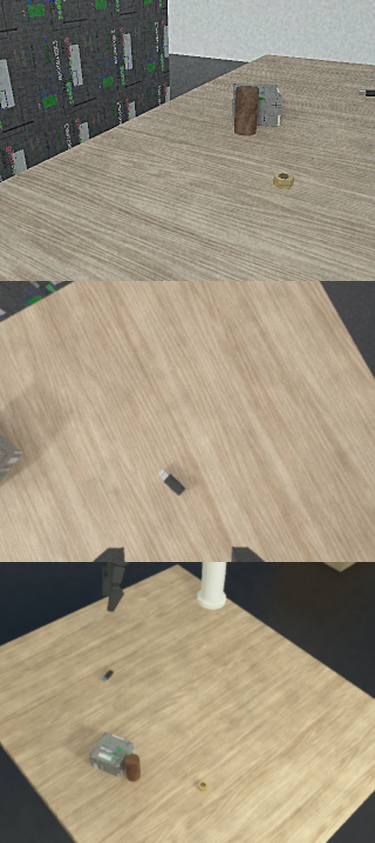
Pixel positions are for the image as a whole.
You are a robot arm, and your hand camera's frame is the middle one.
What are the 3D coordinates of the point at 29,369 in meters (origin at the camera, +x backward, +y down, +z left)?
(-0.428, -0.073, 0.221)

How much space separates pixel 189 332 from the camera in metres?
0.418

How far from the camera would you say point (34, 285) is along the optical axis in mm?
869

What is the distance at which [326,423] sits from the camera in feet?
1.295

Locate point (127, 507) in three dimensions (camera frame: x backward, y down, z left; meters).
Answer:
(-0.401, 0.114, 0.079)

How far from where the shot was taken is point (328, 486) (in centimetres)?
38.7

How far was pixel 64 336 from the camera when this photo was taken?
0.429m

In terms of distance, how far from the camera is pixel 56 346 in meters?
0.429

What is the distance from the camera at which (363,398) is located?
395mm

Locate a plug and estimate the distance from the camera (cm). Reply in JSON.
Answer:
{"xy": [172, 483], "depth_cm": 39.0}

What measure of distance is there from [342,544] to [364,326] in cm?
121.0

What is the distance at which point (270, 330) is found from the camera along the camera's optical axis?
1.348ft
